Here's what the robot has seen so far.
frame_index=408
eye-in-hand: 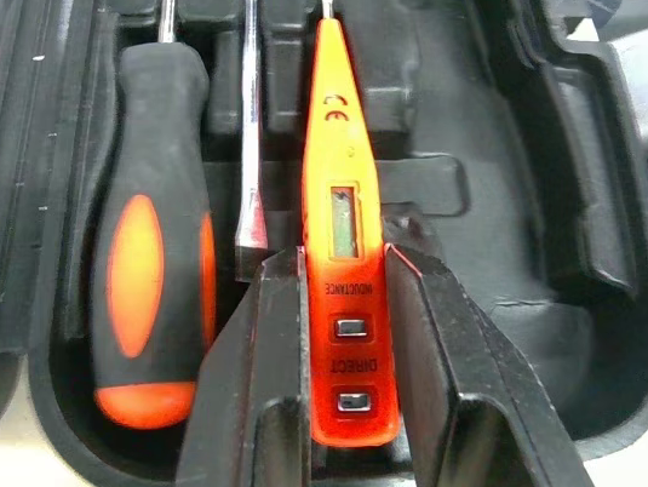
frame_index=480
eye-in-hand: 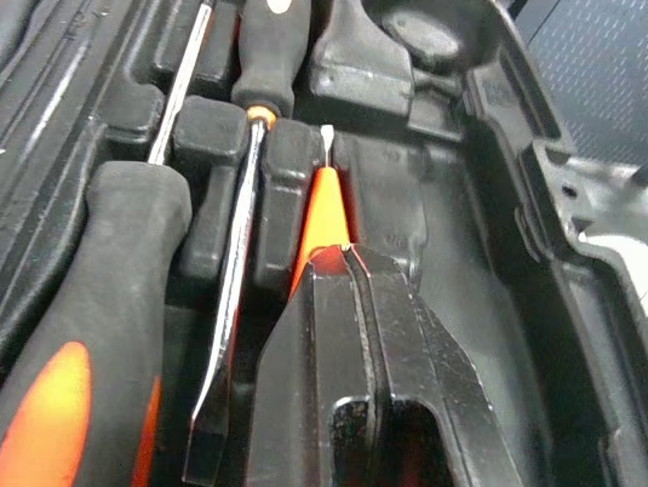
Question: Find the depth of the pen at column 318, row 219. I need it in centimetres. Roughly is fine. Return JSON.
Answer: {"result_cm": 12}

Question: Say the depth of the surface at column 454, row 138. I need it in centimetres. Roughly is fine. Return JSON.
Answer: {"result_cm": 17}

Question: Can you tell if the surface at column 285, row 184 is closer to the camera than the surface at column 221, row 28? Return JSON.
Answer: {"result": true}

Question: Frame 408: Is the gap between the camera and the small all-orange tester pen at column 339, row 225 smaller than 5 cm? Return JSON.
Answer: {"result": false}

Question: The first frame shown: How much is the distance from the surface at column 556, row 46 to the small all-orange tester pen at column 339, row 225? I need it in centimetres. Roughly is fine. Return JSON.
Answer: {"result_cm": 9}

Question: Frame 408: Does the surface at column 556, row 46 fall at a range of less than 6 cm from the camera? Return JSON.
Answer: {"result": false}

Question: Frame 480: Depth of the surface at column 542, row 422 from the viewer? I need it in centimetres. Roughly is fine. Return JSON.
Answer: {"result_cm": 12}

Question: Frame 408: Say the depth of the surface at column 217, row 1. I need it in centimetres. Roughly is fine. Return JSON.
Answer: {"result_cm": 13}

